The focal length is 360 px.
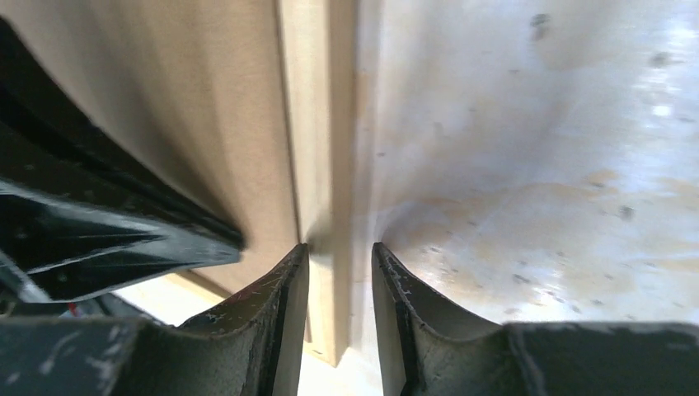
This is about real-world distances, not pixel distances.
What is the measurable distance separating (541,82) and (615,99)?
0.055ft

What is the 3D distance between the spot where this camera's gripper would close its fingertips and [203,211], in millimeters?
70

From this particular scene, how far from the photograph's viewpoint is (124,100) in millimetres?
171

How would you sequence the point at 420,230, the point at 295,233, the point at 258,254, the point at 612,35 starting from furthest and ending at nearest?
the point at 258,254
the point at 295,233
the point at 420,230
the point at 612,35

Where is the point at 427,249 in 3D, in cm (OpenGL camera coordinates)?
(3.0, -1.9, -13.9)

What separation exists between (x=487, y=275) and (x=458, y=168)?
45 millimetres

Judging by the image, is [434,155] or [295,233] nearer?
[434,155]

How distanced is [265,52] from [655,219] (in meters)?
0.125

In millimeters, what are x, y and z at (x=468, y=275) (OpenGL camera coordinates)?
(46, -29, -136)

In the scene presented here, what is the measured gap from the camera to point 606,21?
0.078m

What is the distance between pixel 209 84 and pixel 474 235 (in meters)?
0.114

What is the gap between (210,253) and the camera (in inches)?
6.43

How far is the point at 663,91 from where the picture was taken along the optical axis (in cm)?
8.0

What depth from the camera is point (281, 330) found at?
8.4cm

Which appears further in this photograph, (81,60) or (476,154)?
(81,60)

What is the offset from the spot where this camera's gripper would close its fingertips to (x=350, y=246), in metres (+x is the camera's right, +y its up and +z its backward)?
(0.004, 0.001, -0.006)

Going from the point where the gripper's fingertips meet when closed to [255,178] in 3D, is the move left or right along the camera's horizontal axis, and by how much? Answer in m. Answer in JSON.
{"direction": "left", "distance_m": 0.037}

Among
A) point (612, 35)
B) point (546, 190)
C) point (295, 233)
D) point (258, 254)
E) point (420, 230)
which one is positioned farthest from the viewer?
point (258, 254)

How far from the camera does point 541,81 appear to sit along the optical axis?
0.295 ft

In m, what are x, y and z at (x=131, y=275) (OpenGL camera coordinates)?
(-0.098, -0.034, -0.159)

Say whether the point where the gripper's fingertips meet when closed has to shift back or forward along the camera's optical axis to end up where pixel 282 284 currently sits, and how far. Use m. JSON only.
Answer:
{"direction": "back", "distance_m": 0.052}

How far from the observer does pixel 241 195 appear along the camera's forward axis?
0.166 m

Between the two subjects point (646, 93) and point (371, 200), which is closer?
point (646, 93)

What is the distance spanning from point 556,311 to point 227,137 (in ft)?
0.470

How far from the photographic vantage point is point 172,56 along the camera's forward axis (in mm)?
139

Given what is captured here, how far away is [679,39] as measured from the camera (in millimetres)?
74

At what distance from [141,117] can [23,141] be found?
0.058 meters
